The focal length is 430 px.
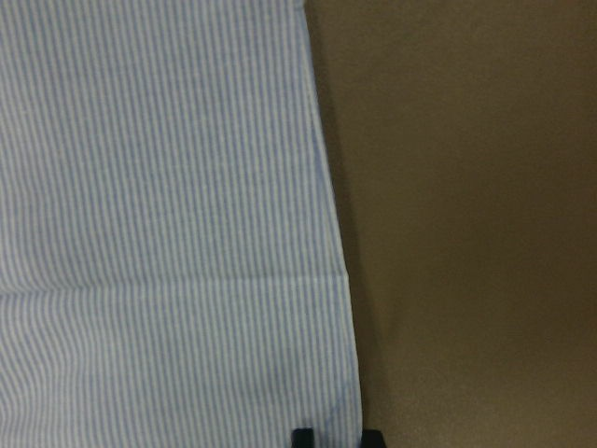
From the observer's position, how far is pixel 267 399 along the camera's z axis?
6.08 inches

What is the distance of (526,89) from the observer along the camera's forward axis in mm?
137

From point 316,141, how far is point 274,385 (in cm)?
8.6

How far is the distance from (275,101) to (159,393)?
0.110 m

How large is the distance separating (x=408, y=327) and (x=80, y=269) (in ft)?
0.378

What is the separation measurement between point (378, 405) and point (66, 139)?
0.142m

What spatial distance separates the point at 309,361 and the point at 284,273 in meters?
0.033

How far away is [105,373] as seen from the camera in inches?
6.03

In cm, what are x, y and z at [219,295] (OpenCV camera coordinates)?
(-2.8, 2.5, 14.9)

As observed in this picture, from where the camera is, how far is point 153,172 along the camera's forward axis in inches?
5.58

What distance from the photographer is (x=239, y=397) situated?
15.4 cm

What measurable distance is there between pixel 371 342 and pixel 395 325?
0.034 ft

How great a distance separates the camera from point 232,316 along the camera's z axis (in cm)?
15.0

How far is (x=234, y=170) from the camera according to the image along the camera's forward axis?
14.1 cm

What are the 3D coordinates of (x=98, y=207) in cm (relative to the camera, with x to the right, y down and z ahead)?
(-6.7, -0.5, 14.4)

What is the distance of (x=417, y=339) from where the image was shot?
153 millimetres

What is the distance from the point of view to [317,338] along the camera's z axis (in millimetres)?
151

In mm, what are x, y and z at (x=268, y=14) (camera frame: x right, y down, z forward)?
(-10, -64, 132)
